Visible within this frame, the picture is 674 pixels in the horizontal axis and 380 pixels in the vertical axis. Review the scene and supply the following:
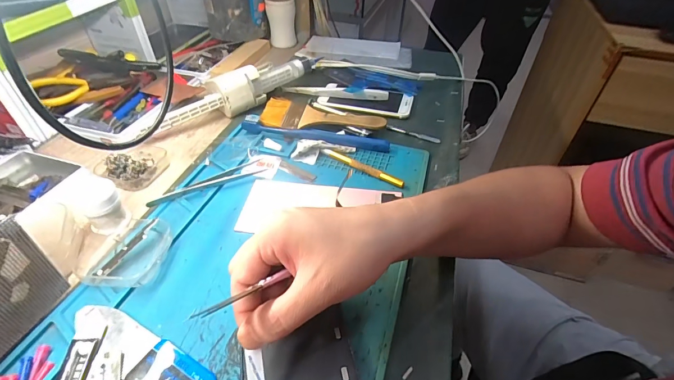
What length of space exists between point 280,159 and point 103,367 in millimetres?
249

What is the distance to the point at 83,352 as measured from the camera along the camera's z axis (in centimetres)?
23.7

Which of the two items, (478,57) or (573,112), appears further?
(478,57)

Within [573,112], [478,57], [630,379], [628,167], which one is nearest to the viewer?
[628,167]

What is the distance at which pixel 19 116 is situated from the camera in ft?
1.282

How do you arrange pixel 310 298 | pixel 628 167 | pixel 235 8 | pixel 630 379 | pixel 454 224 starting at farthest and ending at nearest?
pixel 235 8
pixel 630 379
pixel 628 167
pixel 454 224
pixel 310 298

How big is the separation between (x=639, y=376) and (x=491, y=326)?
172 millimetres

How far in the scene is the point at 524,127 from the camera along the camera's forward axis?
3.380ft

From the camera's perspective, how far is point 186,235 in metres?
0.324

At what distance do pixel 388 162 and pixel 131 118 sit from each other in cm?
35.0

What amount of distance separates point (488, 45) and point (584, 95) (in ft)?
2.174

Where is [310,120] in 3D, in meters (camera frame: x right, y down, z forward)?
(-0.034, -0.090, 0.446)

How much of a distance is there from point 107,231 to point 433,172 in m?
0.339

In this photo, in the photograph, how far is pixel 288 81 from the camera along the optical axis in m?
0.512

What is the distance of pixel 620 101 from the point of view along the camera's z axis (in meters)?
0.693

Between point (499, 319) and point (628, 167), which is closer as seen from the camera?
point (628, 167)

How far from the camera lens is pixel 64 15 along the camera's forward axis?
0.417 meters

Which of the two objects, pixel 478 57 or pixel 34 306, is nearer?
pixel 34 306

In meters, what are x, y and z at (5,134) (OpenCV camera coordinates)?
(-0.395, -0.066, 0.412)

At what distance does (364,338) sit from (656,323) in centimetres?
124.3

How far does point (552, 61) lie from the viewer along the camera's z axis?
0.943m

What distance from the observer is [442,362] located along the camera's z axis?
0.810ft

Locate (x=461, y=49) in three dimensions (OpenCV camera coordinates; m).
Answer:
(0.495, -0.555, 1.368)
